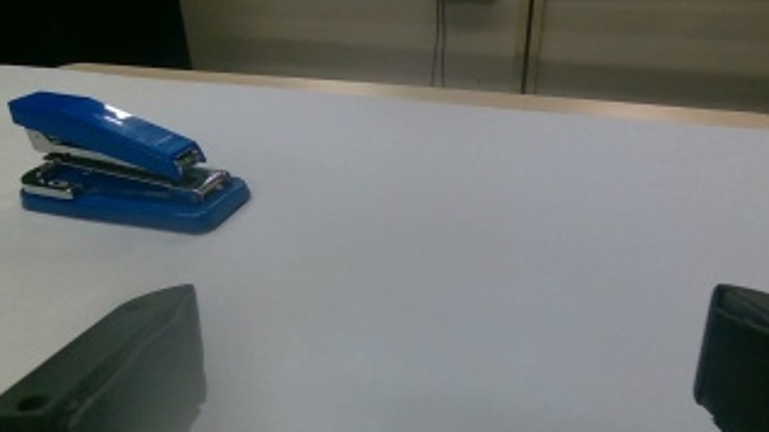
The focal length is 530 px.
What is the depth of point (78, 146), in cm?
29.4
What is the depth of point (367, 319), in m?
0.217
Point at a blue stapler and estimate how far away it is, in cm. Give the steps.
Location: (120, 175)
Edges: (43, 152), (242, 180)
Span in the image = sqrt((242 - 43)^2 + (180 - 152)^2) = 201 px
Actual span ≈ 11.8 cm
Distance from the camera = focal length * actual span / span in the image = 530 * 11.8 / 201 = 31.1 cm
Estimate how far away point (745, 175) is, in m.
0.299
